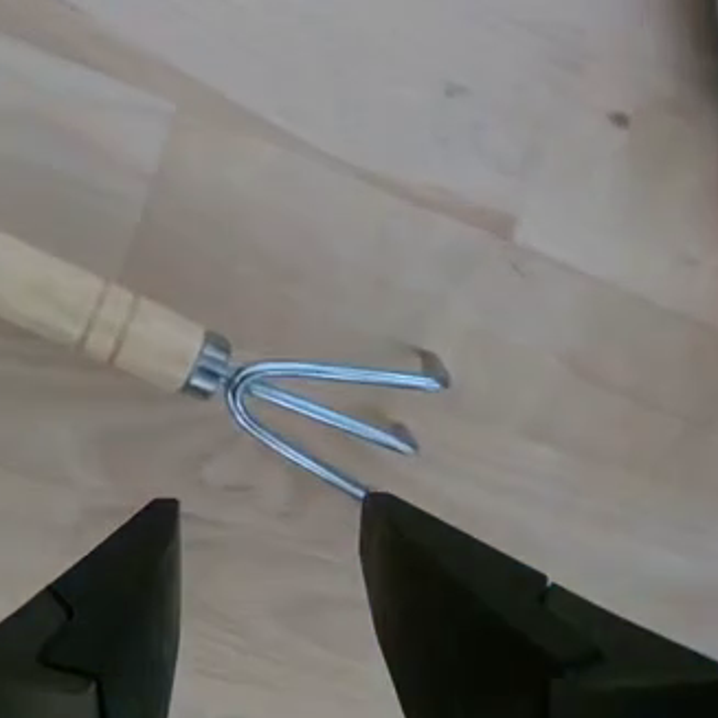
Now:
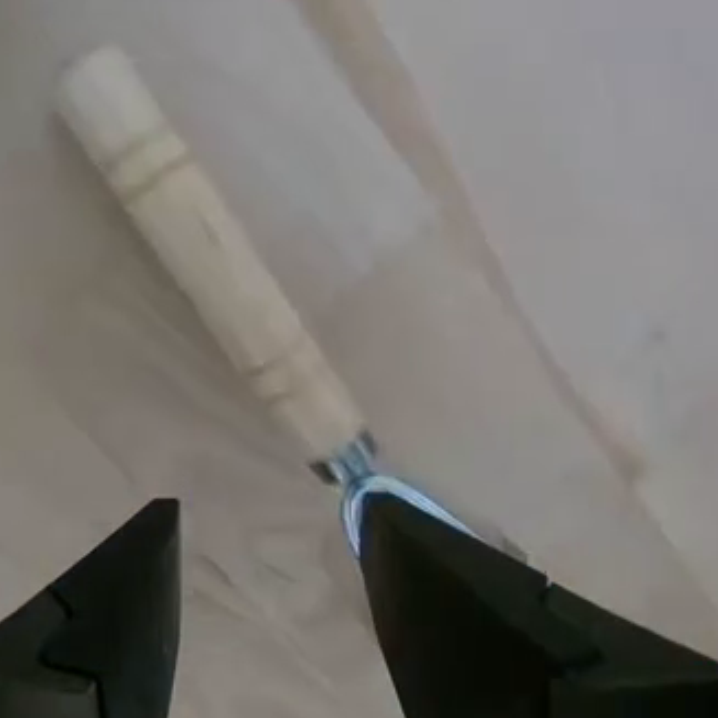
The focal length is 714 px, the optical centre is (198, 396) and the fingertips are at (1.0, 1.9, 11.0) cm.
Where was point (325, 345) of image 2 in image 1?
[138, 279]
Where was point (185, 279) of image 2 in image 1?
out of view
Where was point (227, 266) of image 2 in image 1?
out of view
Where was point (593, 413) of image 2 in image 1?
[430, 195]
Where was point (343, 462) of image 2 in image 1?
[207, 371]
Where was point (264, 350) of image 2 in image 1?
[74, 320]
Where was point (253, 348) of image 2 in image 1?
[64, 323]
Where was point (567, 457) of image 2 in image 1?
[429, 244]
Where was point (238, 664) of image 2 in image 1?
[240, 569]
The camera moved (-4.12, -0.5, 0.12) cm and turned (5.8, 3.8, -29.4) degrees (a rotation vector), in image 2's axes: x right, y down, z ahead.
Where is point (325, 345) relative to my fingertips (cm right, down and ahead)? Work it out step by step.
Match in image 1: (138, 279)
Lens distortion: small
With the camera's turn undone = (138, 279) rotated by (-5.8, -3.8, 29.4) degrees = (140, 323)
Disparity in x = 140 − 325 = -185 px
Pixels from centre = 140 − 198 = -58 px
Depth = (focal length × move right − pixels from centre × move ahead) ÷ disparity = (714 × (-4.12) − (-58) × 0.12) ÷ (-185) = (-2941.68 − (-6.96)) ÷ (-185) = -2934.72 ÷ (-185) = 15.9 cm
Right of the camera = (x − centre x) × depth ÷ focal length = (325 − 198) × 15.9 ÷ 714 = 2.8 cm
Down from the camera = (y − centre y) × depth ÷ focal length = (345 − 396) × 15.9 ÷ 714 = -1.1 cm
Offset = (right, down, depth) − fingertips = (2.8, -1.1, 15.9) − (1.0, 1.9, 11.0) = (1.8, -3.0, 4.9) cm
Between the fingers? no
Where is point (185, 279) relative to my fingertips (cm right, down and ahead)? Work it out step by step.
Match in image 1: out of view, so can't triangulate
Depth by eye ≈ 15.2 cm
Right of the camera = (x − centre x) × depth ÷ focal length = (185 − 198) × 15.2 ÷ 714 = -0.3 cm
Down from the camera = (y − centre y) × depth ÷ focal length = (279 − 396) × 15.2 ÷ 714 = -2.5 cm
Offset = (right, down, depth) − fingertips = (-0.3, -2.5, 15.2) − (1.0, 1.9, 11.0) = (-1.3, -4.4, 4.2) cm
Between the fingers? no
